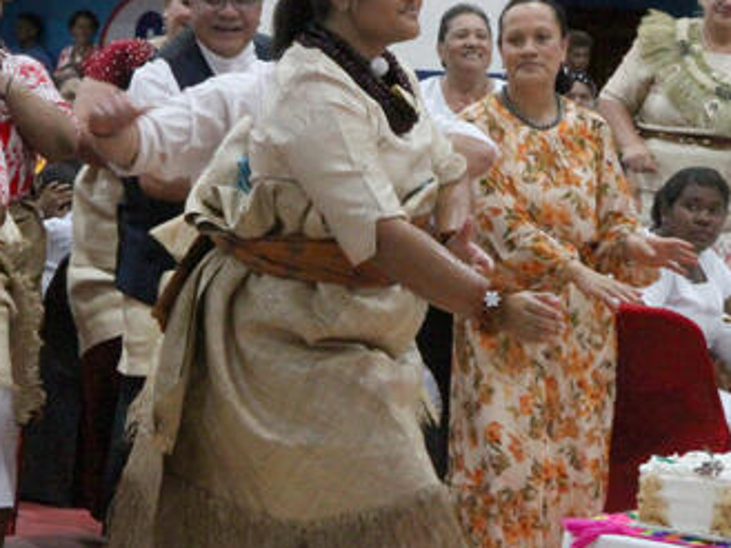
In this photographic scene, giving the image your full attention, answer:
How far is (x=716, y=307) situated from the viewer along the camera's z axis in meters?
6.63

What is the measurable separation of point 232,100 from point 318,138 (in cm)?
65

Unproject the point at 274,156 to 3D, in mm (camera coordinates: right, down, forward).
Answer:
(-172, -222, 4245)

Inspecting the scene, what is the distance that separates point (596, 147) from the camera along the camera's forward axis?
588 centimetres

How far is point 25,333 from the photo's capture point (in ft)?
18.9

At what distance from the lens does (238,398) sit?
436 centimetres

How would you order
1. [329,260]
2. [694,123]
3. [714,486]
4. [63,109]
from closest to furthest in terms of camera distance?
1. [714,486]
2. [329,260]
3. [63,109]
4. [694,123]

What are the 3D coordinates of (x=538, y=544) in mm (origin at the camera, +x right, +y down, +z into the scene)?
(461, 722, 6008)

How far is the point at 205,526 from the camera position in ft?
14.7

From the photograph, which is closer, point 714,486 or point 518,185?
point 714,486

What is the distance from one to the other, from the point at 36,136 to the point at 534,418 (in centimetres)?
159

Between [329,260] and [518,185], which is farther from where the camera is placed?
[518,185]

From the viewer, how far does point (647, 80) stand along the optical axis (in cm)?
862

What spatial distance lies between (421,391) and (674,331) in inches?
71.4

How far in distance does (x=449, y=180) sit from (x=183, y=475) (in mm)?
798

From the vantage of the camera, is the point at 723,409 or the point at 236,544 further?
the point at 723,409

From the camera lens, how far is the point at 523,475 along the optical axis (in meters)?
5.98

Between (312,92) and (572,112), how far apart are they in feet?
6.22

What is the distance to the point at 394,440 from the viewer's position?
14.2 ft

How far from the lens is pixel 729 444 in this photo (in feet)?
20.3

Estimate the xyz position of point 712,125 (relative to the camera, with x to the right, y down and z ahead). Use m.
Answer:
(1.31, -0.56, 8.55)

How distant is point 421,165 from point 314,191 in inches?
11.8

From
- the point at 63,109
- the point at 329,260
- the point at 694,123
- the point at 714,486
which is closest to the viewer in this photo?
the point at 714,486
